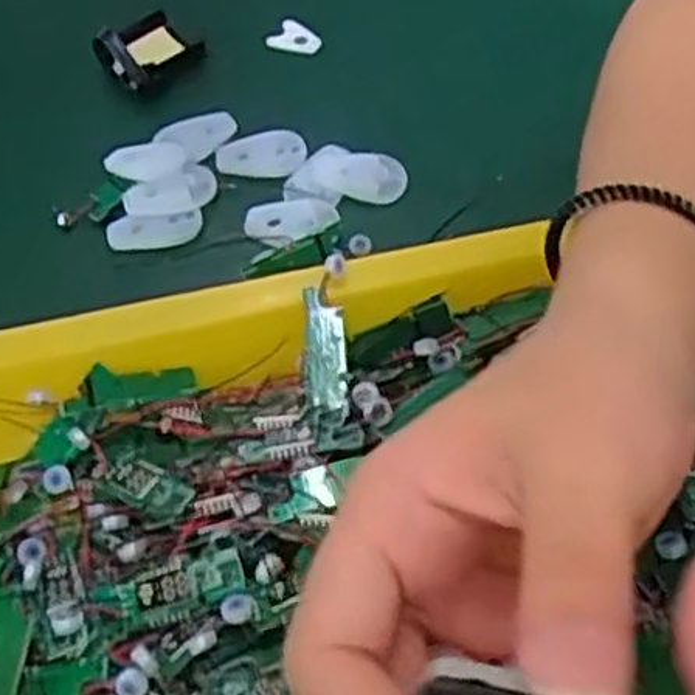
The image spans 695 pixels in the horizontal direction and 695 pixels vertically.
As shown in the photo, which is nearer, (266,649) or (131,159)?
(266,649)

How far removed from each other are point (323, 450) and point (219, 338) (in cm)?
5.9

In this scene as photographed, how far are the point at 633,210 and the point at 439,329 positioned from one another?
8.6cm

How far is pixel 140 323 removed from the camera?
318mm

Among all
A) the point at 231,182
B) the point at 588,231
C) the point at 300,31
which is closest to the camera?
the point at 588,231

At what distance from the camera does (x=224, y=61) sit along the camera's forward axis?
43.6 cm

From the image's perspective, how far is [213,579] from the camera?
0.895 ft

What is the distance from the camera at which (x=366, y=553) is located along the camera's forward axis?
195 mm

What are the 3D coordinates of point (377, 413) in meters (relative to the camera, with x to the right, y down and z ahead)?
(0.009, 0.019, 0.289)

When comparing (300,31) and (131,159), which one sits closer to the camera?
(131,159)

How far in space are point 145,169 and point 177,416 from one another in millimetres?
116

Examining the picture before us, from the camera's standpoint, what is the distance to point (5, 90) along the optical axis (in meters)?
0.721

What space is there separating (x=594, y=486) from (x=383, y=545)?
42mm

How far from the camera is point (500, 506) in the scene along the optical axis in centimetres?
19.5

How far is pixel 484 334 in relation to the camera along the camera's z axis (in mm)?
316

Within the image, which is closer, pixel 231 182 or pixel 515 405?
pixel 515 405

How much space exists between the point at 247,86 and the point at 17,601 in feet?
0.827

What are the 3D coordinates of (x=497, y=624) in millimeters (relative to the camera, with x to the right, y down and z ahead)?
(31, 58, 215)

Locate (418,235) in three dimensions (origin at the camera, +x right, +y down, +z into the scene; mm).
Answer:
(27, -43, 377)

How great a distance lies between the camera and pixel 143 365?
319 mm

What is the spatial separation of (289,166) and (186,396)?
0.388 feet

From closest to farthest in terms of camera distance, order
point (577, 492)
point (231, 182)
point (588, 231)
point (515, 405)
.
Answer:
point (577, 492)
point (515, 405)
point (588, 231)
point (231, 182)

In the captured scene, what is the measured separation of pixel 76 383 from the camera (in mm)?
317
